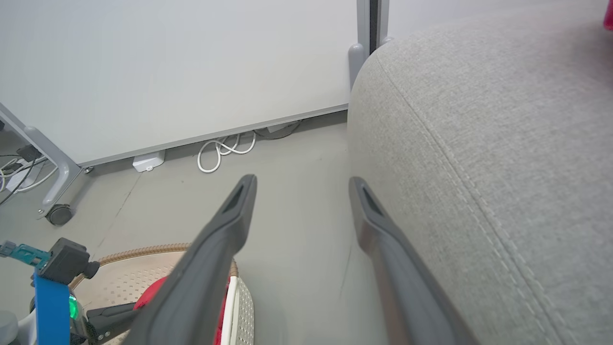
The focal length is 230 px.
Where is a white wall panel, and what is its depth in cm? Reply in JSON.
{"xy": [168, 63], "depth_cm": 56.0}
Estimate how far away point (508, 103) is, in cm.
15.6
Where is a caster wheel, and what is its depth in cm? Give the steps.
Location: (60, 212)
Edges: (51, 223), (69, 205)
Size in pixels = sqrt((69 - 51)**2 + (223 - 205)**2) = 25 px
Physical size ~ 6.8 cm
Depth = focal length * physical size / size in pixels = 230 * 6.8 / 25 = 62.6 cm
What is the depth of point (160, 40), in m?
0.52
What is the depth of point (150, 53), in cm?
54.1
